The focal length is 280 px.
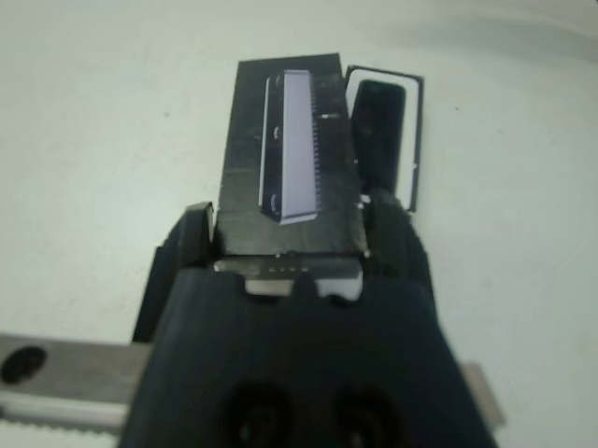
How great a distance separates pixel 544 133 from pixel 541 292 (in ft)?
0.386

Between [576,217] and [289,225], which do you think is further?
[576,217]

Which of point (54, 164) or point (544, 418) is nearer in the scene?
point (544, 418)

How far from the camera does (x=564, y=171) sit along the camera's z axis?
0.544 ft

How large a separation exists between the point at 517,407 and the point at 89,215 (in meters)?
0.221

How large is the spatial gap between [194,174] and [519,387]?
188mm

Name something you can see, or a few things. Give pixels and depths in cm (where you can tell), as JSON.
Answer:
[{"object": "lid", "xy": [289, 149]}, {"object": "box", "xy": [415, 140], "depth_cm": 15.1}]

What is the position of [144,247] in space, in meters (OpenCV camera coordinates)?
(-0.070, 0.011, 0.140)

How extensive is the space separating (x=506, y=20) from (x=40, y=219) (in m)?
0.403

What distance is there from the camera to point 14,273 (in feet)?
0.437

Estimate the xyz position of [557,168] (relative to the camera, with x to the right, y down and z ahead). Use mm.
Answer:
(170, -35, 167)

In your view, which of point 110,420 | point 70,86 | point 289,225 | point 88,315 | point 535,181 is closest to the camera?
point 110,420

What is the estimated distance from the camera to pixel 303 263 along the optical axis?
91mm

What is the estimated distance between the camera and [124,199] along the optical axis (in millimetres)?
155

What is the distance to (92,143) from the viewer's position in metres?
0.175

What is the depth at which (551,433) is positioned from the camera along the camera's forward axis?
0.344 ft

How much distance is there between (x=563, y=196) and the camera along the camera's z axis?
15.7 cm

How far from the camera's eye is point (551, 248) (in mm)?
142
